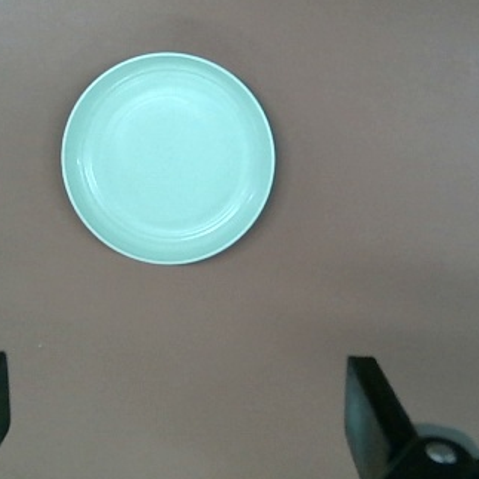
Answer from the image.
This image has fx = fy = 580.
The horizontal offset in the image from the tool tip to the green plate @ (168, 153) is 1.4 inches left.
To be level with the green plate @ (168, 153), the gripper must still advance 15.5 inches.
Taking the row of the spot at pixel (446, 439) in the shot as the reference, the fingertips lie above it.
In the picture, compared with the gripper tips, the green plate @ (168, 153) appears higher.
